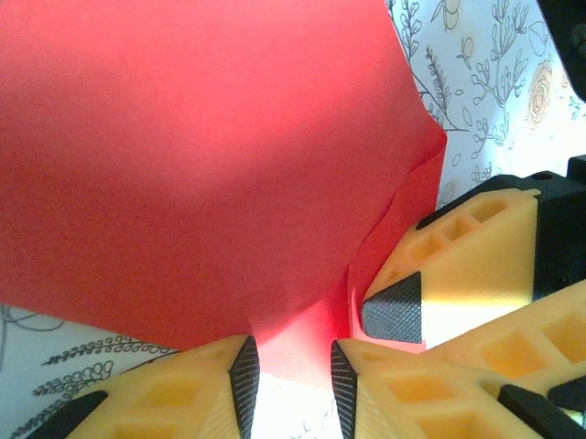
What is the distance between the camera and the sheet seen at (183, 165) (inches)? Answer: 2.8 inches.
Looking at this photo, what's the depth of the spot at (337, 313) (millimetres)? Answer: 116 millimetres.
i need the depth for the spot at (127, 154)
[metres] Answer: 0.064 metres.
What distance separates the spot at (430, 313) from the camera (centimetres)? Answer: 11.7 centimetres.
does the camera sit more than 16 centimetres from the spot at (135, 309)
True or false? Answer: False.
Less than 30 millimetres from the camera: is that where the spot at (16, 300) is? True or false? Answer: False.
